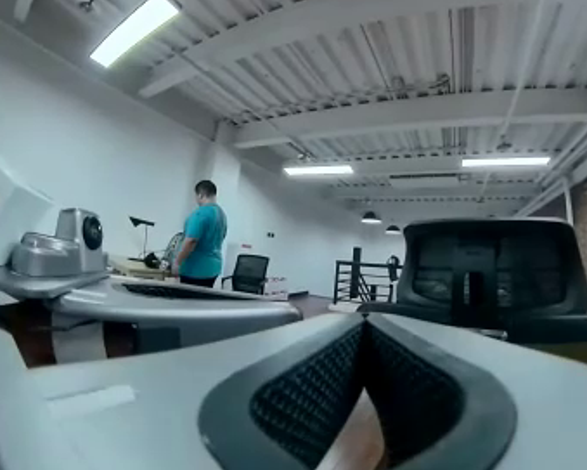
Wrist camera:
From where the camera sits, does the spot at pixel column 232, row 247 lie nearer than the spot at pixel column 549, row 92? No.
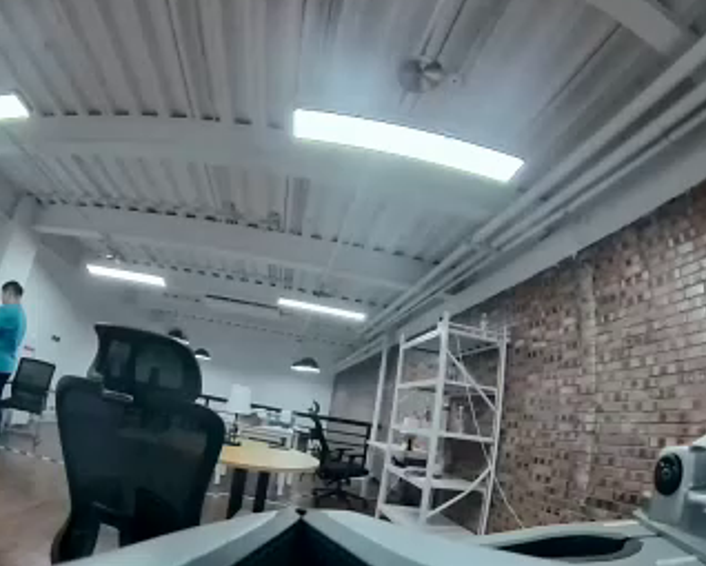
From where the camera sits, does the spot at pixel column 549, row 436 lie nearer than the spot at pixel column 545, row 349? Yes.
